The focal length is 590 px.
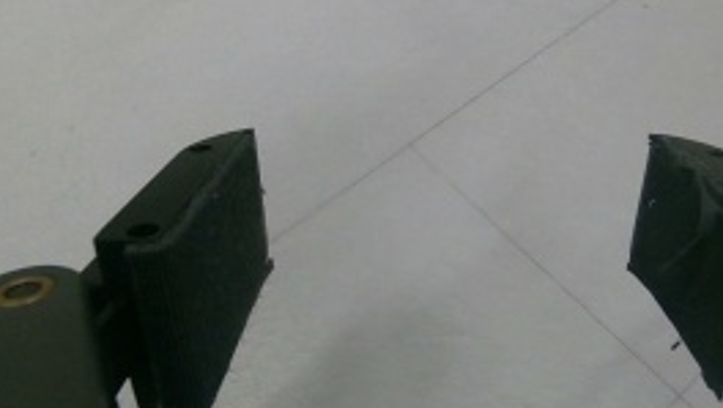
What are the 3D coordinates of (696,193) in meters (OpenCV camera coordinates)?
(0.051, -0.002, 0.086)

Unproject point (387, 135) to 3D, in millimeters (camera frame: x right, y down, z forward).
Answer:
(7, -19, 164)

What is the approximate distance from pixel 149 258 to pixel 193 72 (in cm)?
11.7

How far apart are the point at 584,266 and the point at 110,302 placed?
104 mm

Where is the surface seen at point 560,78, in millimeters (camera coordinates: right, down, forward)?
(58, -37, 170)

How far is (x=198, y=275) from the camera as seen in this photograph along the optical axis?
3.28 inches

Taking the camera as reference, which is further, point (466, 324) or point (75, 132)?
point (75, 132)

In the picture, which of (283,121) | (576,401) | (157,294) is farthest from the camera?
(283,121)

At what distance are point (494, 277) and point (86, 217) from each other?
0.104 m

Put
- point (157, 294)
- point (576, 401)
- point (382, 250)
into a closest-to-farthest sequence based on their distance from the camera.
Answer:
point (157, 294), point (576, 401), point (382, 250)

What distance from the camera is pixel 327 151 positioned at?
162 mm

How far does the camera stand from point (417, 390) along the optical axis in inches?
4.97

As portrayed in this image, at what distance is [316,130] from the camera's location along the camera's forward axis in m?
0.166

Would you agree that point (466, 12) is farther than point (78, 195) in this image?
Yes

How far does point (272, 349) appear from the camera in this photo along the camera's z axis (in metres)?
0.134

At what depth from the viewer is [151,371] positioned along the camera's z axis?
82mm

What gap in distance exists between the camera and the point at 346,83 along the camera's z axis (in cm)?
17.5

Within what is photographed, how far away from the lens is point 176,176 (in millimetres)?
93

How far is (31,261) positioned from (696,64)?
0.621 feet

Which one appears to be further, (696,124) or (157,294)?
(696,124)

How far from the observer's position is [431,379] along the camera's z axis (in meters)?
0.127

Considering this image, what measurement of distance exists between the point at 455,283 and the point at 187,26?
0.119 meters

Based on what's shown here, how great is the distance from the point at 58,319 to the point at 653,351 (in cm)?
11.6
